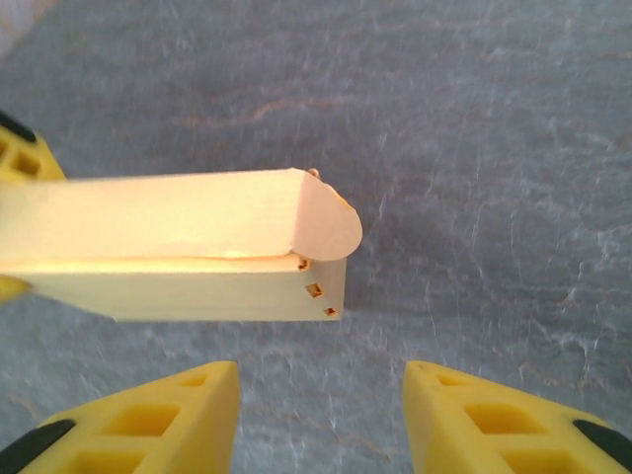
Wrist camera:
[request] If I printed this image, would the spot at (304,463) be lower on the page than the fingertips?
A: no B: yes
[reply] B: yes
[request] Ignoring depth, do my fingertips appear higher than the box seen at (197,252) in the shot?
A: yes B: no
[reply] B: no
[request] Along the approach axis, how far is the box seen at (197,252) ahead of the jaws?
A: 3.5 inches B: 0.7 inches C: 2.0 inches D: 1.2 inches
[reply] C: 2.0 inches
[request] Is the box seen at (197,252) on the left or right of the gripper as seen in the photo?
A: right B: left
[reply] B: left
